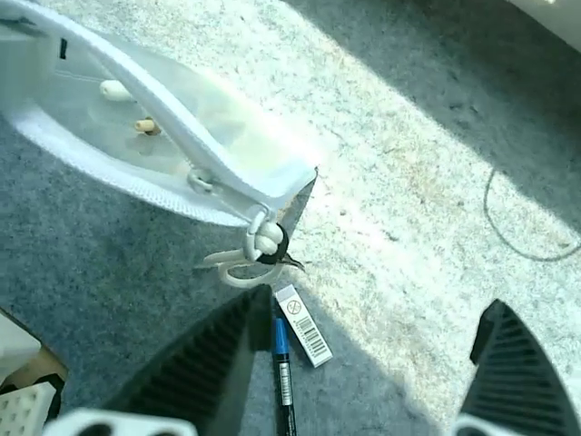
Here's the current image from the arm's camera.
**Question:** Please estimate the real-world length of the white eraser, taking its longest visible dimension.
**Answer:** around 59 mm

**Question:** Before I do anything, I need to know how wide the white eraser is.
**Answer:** around 15 mm

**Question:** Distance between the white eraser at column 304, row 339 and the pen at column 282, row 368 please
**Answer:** around 25 mm

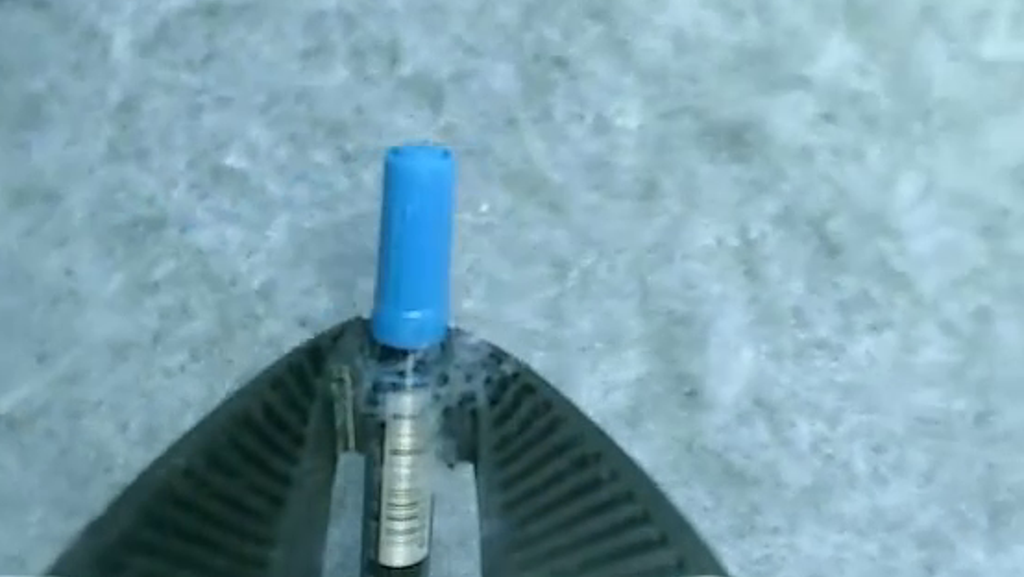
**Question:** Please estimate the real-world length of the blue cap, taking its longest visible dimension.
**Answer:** around 28 mm

